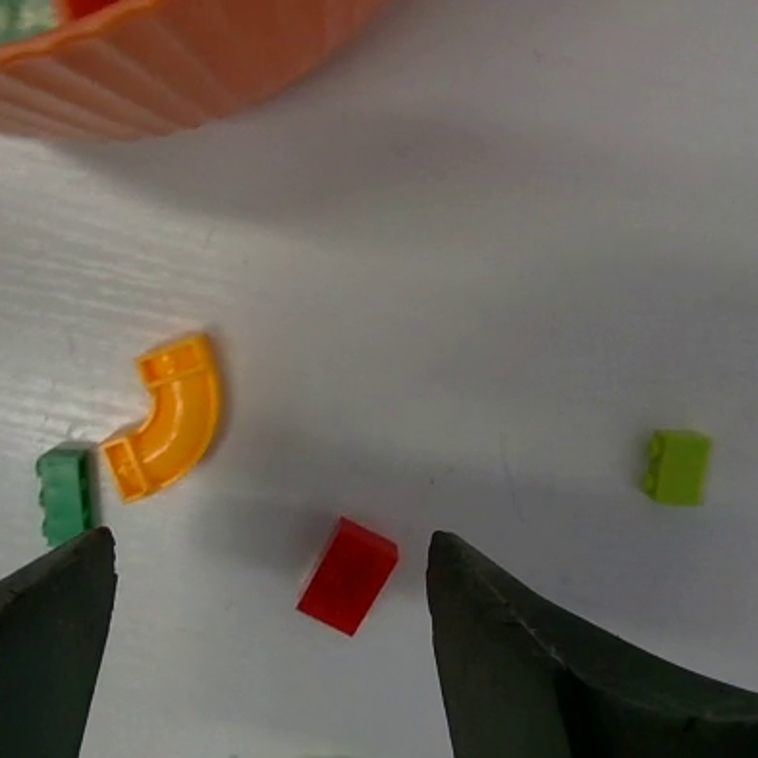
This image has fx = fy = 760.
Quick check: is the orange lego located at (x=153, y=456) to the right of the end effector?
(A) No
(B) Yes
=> A
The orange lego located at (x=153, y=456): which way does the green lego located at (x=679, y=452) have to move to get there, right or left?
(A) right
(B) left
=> B
